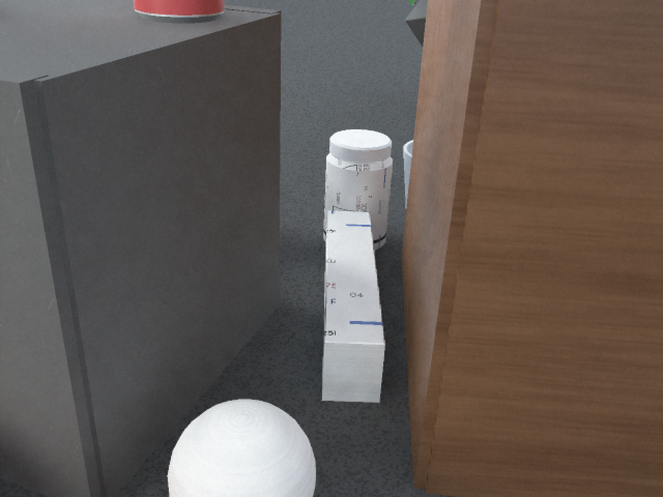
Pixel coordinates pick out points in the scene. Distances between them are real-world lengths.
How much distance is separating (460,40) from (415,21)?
78.9 centimetres

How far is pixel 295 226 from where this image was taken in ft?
2.218

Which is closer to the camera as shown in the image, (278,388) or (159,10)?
(159,10)

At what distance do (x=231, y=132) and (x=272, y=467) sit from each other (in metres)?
0.202

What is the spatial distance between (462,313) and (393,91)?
932 mm

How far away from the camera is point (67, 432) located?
32.9 cm

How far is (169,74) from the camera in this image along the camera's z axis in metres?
0.331

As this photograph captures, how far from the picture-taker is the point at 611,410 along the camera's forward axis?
1.107ft

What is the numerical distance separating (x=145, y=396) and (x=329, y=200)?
0.947ft

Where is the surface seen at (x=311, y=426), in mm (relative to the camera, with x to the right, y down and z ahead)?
(-13, 112, 417)

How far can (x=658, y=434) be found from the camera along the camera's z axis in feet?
1.123

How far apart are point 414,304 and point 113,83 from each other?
246mm

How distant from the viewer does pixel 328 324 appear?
1.422ft

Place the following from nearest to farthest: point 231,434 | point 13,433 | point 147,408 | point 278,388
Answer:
1. point 231,434
2. point 13,433
3. point 147,408
4. point 278,388

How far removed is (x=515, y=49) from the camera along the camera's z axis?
10.26 inches

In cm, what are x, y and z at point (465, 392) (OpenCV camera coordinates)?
(6.8, 7.4, 33.9)

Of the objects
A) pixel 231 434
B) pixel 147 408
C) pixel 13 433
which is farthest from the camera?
pixel 147 408

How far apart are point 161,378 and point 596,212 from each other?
9.87 inches

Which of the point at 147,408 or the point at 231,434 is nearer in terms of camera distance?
the point at 231,434

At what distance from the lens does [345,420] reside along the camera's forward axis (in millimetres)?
423

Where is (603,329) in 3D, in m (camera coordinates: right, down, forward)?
(0.130, 0.039, 0.316)

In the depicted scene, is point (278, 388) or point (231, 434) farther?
point (278, 388)

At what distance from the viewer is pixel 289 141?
918 mm
